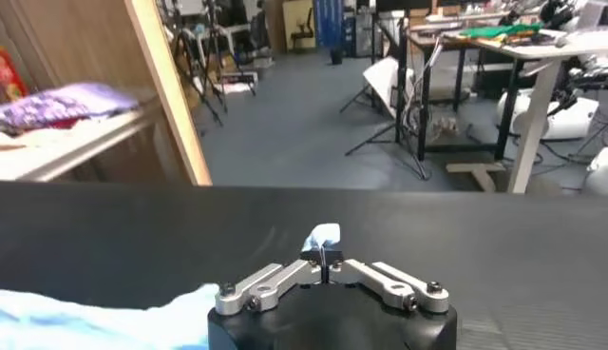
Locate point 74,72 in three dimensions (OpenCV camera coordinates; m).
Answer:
(-0.931, -0.431, 1.244)

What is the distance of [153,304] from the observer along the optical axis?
0.29 metres

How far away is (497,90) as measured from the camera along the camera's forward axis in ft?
10.45

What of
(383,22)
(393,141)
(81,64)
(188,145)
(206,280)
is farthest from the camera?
(383,22)

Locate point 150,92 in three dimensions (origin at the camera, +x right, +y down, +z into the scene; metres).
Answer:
(-0.514, -0.288, 1.027)

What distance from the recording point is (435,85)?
339.4 cm

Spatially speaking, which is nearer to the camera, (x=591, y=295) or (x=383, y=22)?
(x=591, y=295)

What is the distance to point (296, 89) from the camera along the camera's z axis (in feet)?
13.53

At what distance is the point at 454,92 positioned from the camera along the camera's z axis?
3.01 m

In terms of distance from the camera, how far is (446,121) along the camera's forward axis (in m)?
2.48

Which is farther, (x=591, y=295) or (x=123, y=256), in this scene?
(x=123, y=256)

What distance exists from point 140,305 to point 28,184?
1.428 feet

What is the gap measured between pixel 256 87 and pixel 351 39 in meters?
2.45

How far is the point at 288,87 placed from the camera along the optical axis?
426.7 centimetres

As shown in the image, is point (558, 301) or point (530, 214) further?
point (530, 214)

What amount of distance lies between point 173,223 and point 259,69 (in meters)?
5.33

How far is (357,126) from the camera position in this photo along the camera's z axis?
2.79m

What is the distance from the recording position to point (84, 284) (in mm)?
321

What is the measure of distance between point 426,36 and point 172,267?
2.02m

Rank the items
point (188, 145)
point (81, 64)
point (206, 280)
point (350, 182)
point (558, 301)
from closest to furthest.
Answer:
point (558, 301), point (206, 280), point (188, 145), point (81, 64), point (350, 182)

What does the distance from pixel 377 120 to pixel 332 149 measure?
71.5 cm

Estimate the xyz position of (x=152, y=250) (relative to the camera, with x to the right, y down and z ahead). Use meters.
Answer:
(-0.175, 0.080, 0.355)

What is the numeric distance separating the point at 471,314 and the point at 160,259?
309mm
